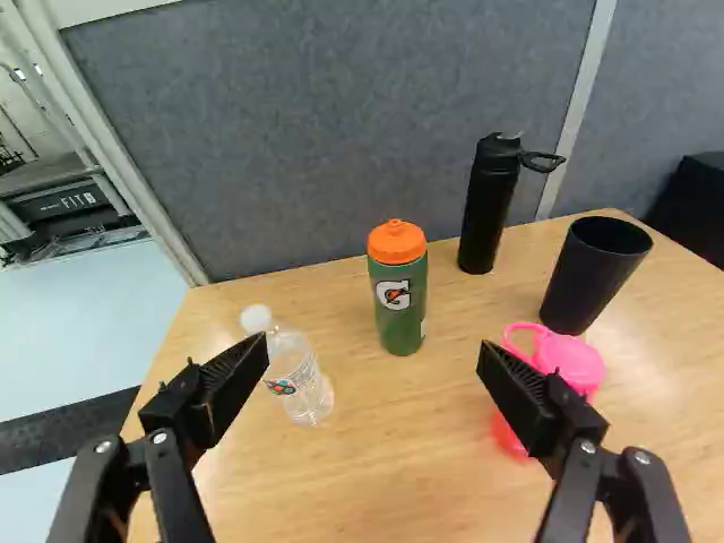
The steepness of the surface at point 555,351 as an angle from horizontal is 4°.
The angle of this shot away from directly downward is 52°.
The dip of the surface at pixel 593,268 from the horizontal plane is 83°.
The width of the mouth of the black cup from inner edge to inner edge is 3.3 in.
